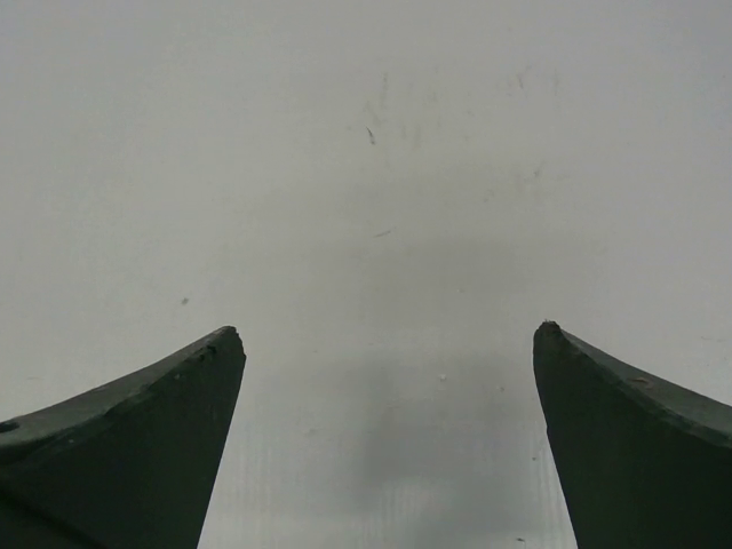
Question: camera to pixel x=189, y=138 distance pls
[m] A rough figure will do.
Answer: 0.36

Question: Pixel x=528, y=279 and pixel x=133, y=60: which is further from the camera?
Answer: pixel x=133, y=60

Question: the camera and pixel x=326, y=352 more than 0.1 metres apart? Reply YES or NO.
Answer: YES

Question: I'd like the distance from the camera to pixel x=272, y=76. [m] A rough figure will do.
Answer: 0.36

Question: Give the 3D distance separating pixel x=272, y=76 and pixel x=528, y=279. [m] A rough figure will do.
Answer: 0.23

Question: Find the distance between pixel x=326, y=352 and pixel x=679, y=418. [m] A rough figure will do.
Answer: 0.22

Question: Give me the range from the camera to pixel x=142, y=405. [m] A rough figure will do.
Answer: 0.09

